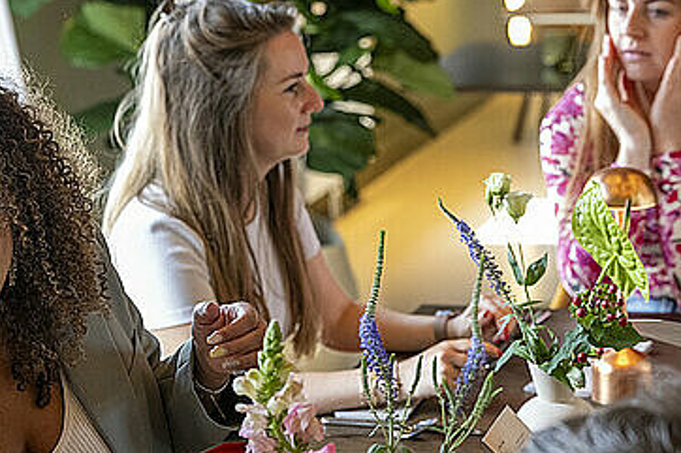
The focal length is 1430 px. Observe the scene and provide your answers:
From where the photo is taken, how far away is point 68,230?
179 cm

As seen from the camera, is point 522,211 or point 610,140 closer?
point 522,211

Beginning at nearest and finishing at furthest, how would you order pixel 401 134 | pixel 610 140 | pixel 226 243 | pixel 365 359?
1. pixel 365 359
2. pixel 226 243
3. pixel 610 140
4. pixel 401 134

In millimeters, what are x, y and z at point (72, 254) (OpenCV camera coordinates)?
(-332, 35, 1790)

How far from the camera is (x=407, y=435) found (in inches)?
75.9

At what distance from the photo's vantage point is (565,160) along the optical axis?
2910 millimetres

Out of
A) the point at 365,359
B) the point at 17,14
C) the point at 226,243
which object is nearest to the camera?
the point at 365,359

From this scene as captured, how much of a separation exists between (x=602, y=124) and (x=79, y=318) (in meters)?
1.43

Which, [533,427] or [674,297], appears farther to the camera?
[674,297]

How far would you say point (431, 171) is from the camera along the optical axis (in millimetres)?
6785

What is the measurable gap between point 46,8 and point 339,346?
1565 mm

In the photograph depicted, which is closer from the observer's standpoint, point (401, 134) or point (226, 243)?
point (226, 243)

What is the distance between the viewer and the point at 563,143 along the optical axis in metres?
2.91

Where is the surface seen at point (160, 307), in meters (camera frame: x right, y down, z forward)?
(-0.28, 0.13, 2.25)

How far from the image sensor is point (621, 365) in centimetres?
173

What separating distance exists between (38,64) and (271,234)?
1449mm

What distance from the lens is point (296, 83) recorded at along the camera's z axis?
7.96 ft

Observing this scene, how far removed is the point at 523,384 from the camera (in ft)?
7.09

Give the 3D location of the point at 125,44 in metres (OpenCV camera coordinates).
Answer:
(-0.54, -0.46, 3.59)

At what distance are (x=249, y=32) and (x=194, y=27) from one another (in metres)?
0.09

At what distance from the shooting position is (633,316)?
8.23ft

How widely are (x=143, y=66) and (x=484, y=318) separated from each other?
2.34 ft

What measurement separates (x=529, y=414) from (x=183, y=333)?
0.64 m
